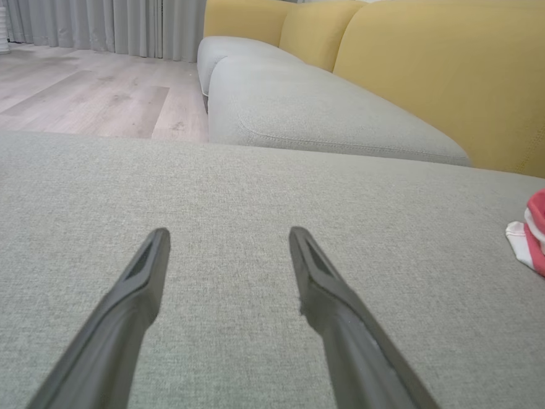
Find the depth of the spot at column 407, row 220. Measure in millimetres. Depth: 296 millimetres.
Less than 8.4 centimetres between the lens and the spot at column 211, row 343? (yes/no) No.
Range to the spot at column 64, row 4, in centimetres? The spot at column 64, row 4 sits about 280.8 centimetres away.
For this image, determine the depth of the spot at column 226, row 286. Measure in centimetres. Somewhere near 18.7 centimetres.
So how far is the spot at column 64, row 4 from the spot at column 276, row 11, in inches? It's about 86.8 inches.
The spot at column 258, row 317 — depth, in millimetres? I'd say 173 millimetres.
